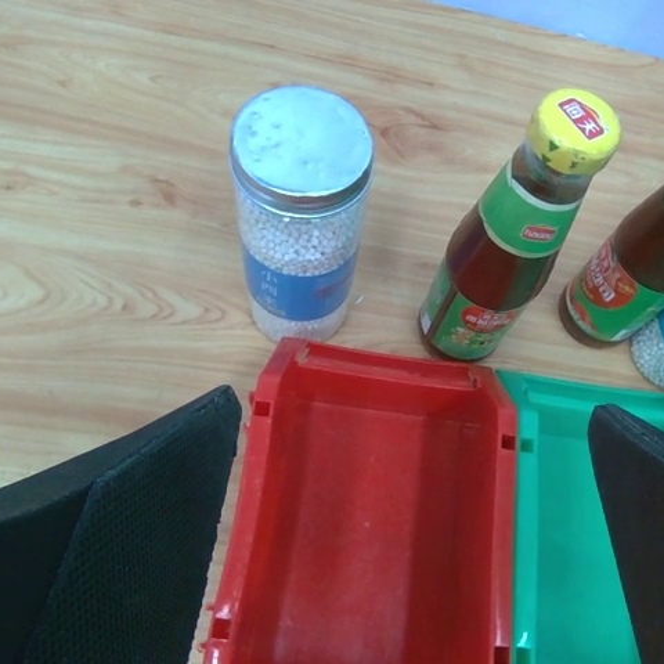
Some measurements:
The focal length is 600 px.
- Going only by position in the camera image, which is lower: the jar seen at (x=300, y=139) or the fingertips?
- the fingertips
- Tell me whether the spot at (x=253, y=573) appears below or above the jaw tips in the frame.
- below
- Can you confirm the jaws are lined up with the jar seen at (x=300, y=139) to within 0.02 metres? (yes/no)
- no
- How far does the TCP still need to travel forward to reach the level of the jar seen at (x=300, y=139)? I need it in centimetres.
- approximately 13.0 centimetres
